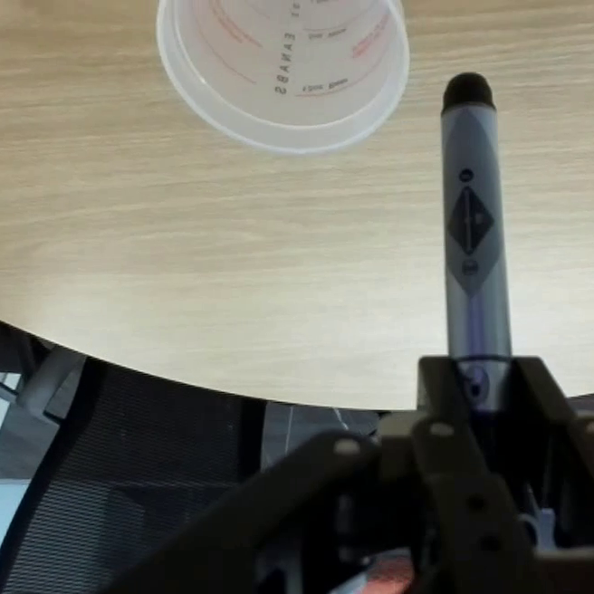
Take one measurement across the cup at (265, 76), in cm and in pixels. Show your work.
Real size ~ 8.9 cm
Edge pixels: (168, 76), (407, 76)
Size in pixels = 407 - 168 = 239 px
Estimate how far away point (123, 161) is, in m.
0.439
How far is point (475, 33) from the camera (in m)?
0.346
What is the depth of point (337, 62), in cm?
29.4
